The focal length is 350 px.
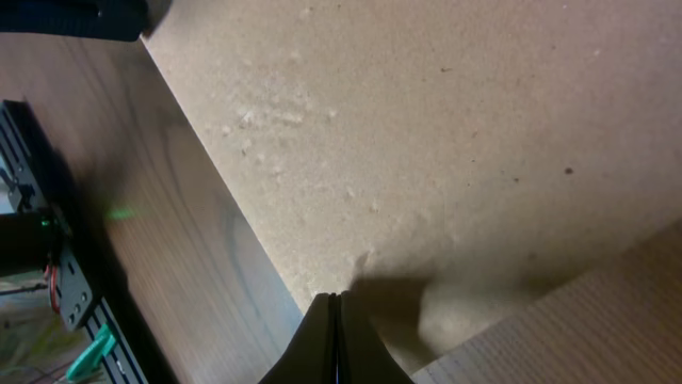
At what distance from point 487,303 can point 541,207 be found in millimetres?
28

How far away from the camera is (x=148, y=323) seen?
335 millimetres

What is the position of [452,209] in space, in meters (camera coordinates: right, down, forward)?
(0.030, 0.005, 0.091)

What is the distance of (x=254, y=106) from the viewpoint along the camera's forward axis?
0.118 meters

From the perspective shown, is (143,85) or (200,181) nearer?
(200,181)

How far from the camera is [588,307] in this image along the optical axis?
0.165 metres

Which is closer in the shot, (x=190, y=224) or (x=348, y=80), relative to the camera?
(x=348, y=80)

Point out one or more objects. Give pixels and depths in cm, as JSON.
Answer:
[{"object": "table", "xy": [203, 245], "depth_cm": 29.2}, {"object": "box", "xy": [480, 128], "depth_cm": 8.7}]

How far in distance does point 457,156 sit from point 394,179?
18 mm

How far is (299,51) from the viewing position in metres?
0.110

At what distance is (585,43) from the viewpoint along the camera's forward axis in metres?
0.077

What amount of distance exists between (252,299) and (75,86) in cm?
32.0

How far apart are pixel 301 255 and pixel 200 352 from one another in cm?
24.8

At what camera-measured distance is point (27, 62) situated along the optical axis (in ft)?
1.419

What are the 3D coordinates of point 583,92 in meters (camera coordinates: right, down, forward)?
(0.056, -0.022, 0.078)

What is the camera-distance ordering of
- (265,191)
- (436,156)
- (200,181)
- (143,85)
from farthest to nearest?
(143,85), (200,181), (265,191), (436,156)

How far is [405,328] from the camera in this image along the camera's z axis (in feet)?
0.320

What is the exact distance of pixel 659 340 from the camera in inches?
6.03
